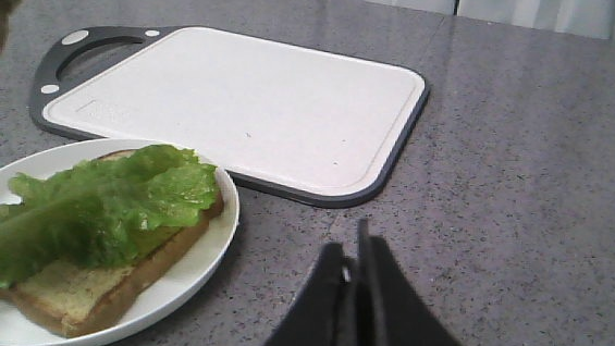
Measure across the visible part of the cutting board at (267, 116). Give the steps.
Actual size ≈ 35.8 cm
Edges: (38, 69), (403, 145)
Size in the image = √((403 - 38)² + (145 - 69)²) = 373 px
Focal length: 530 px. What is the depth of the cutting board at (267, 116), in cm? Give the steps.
Distance = focal length · actual size / size in the image = 530 · 35.8 / 373 = 50.9 cm
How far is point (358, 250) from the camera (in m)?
0.107
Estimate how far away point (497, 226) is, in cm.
38.4
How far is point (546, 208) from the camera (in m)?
0.404
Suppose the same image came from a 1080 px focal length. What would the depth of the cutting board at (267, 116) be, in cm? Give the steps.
Distance = focal length · actual size / size in the image = 1080 · 35.8 / 373 = 103.7 cm
